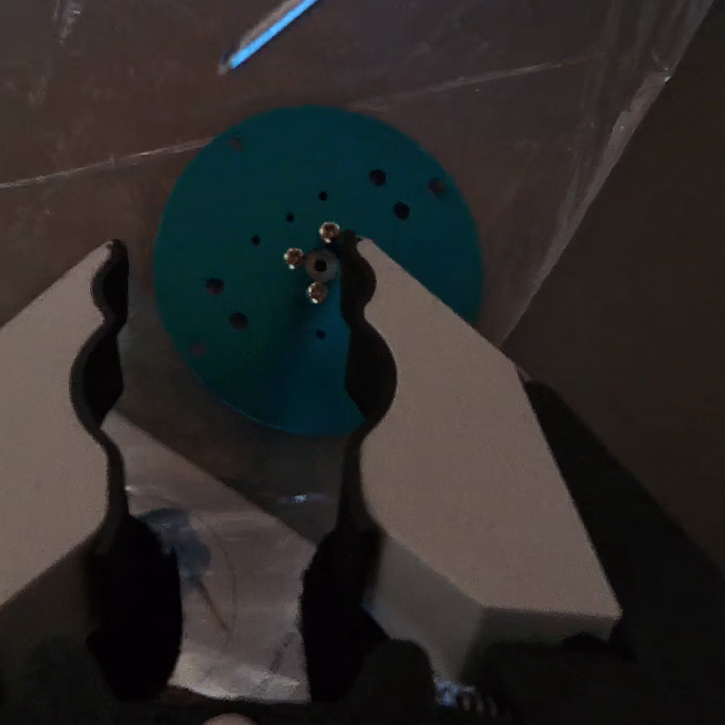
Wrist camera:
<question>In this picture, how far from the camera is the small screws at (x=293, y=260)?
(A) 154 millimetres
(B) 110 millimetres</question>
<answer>(A) 154 millimetres</answer>
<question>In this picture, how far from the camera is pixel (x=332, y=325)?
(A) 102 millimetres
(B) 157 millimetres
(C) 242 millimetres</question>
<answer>(B) 157 millimetres</answer>
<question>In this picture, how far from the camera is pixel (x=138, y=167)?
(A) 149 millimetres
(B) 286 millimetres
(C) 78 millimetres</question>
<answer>(A) 149 millimetres</answer>
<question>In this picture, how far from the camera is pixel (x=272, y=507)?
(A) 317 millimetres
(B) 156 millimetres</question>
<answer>(B) 156 millimetres</answer>
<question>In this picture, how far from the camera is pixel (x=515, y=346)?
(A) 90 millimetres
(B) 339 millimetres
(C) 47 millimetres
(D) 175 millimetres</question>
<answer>(D) 175 millimetres</answer>
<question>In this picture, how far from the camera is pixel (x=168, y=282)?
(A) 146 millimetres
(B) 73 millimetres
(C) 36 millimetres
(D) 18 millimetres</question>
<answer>(A) 146 millimetres</answer>
